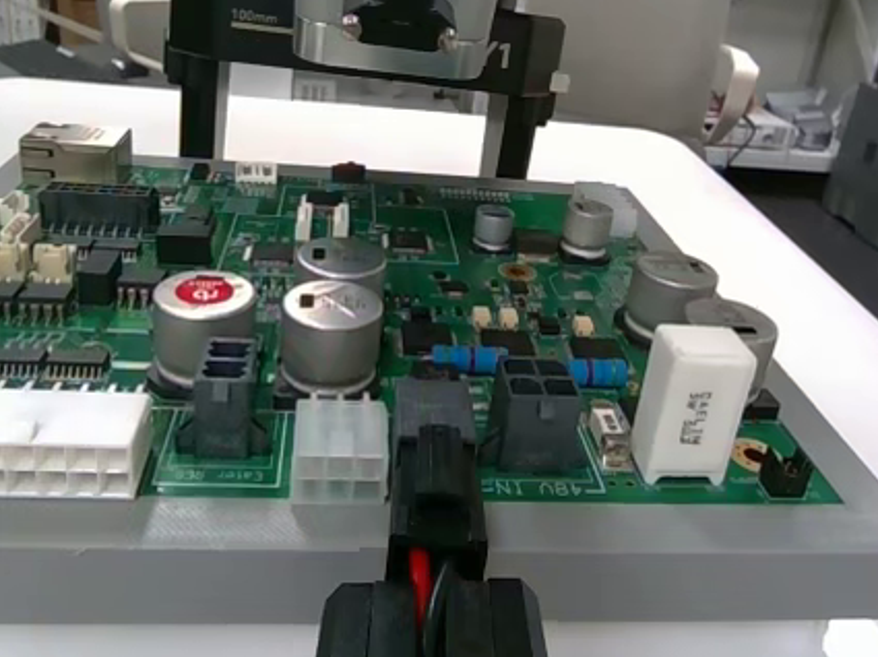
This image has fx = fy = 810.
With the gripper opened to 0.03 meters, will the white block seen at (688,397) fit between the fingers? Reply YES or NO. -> YES
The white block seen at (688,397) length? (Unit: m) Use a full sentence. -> From one end to the other, the white block seen at (688,397) is roughly 0.026 meters.
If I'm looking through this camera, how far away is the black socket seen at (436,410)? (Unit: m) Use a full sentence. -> The black socket seen at (436,410) lies at roughly 0.130 meters from the camera.
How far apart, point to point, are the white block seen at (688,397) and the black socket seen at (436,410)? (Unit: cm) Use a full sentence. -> A string stretched from the white block seen at (688,397) to the black socket seen at (436,410) would measure 4.0 centimeters.
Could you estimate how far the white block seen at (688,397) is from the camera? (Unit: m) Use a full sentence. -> The white block seen at (688,397) is at a depth of 0.129 meters.
